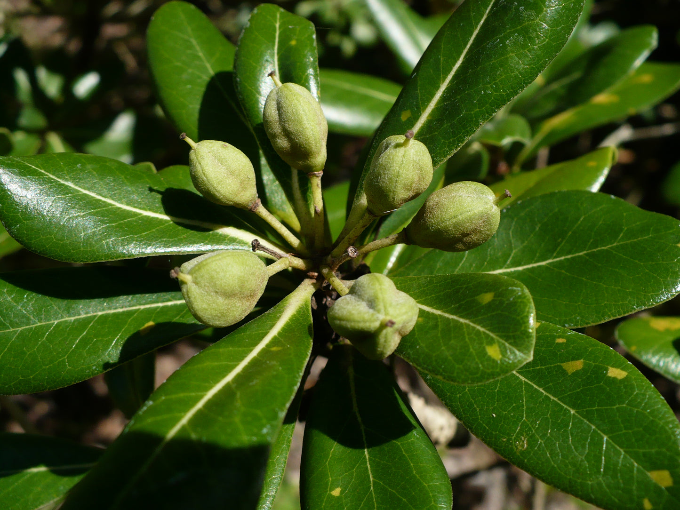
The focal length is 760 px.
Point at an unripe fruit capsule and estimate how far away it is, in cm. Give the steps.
Pixel: (296, 126)
Endpoints: (272, 73), (313, 171)
Size in pixels = √((313 − 272)² + (171 − 73)²) = 106 px
Physical size ≈ 1.8 cm
Depth = focal length × physical size / size in pixels = 760 × 1.8 / 106 = 12.9 cm
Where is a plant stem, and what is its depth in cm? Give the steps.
Pixel: (317, 209)
Endpoints: (316, 172), (320, 247)
Size in pixels = √((320 − 316)² + (247 − 172)²) = 75 px
Physical size ≈ 1.4 cm
Depth = focal length × physical size / size in pixels = 760 × 1.4 / 75 = 14.2 cm
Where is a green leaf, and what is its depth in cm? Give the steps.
Pixel: (289, 65)
Endpoints: (275, 5), (299, 213)
Size in pixels = √((299 − 275)² + (213 − 5)²) = 209 px
Physical size ≈ 4.2 cm
Depth = focal length × physical size / size in pixels = 760 × 4.2 / 209 = 15.3 cm
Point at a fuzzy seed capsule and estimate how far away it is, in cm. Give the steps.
Pixel: (455, 218)
Endpoints: (406, 237), (497, 201)
Size in pixels = √((497 − 406)² + (237 − 201)²) = 98 px
Physical size ≈ 1.6 cm
Depth = focal length × physical size / size in pixels = 760 × 1.6 / 98 = 12.4 cm
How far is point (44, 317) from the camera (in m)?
0.143
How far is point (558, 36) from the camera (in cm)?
13.5
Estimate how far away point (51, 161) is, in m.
0.137
